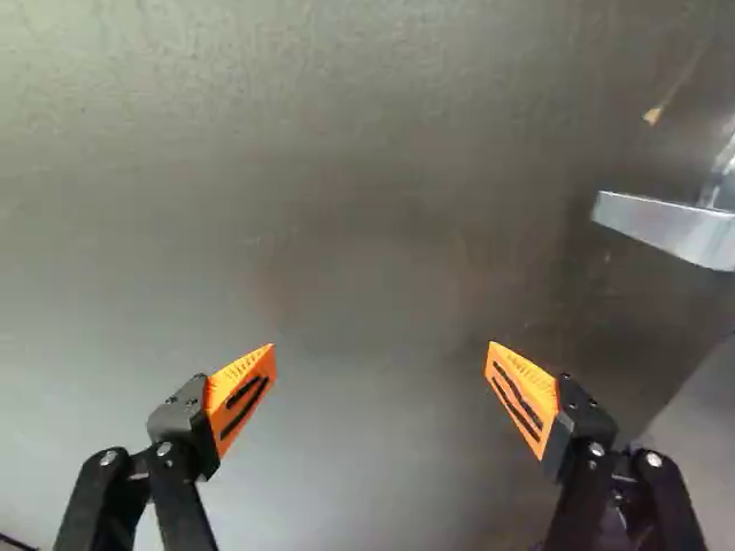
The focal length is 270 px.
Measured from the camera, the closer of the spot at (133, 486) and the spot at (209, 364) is the spot at (133, 486).
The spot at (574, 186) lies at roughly 18 cm from the camera.
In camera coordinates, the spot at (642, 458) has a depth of 10 cm.
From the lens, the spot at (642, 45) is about 14 cm away.
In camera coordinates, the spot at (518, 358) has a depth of 15 cm.
